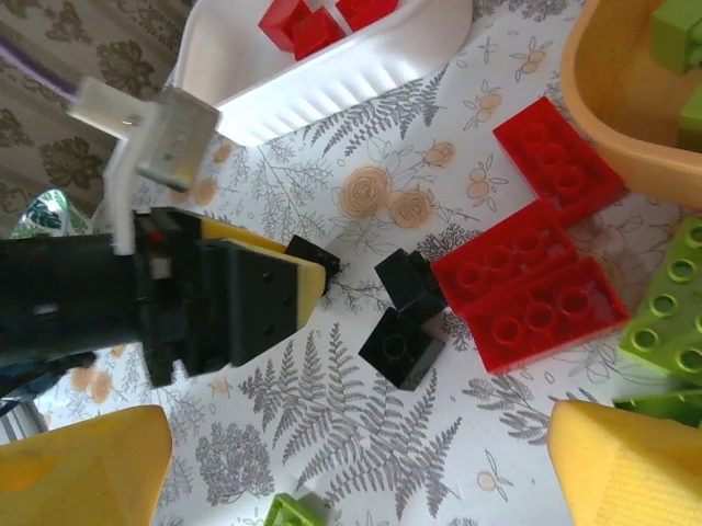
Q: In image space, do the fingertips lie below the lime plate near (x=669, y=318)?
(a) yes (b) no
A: (a) yes
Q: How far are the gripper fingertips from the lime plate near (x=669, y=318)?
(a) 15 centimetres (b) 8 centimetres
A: (a) 15 centimetres
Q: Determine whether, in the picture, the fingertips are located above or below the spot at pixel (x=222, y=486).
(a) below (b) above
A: (b) above
